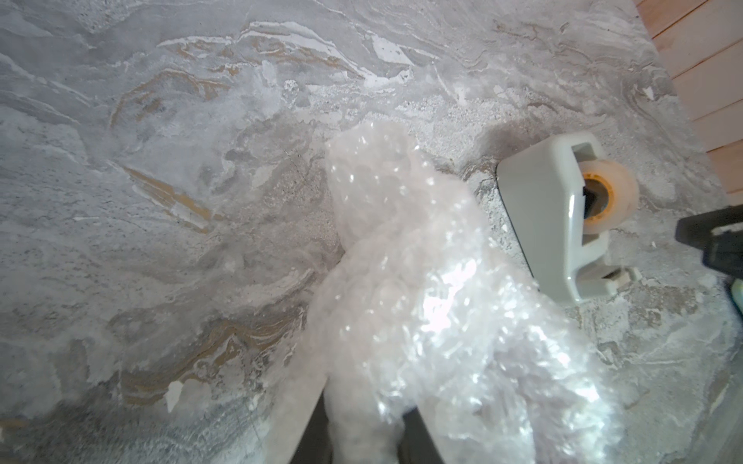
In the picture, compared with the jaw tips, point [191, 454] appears lower.
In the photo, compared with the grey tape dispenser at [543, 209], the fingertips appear lower.
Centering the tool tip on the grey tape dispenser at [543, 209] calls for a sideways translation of 5.0 inches to the right.
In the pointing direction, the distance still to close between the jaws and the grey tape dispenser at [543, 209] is 4.4 inches.
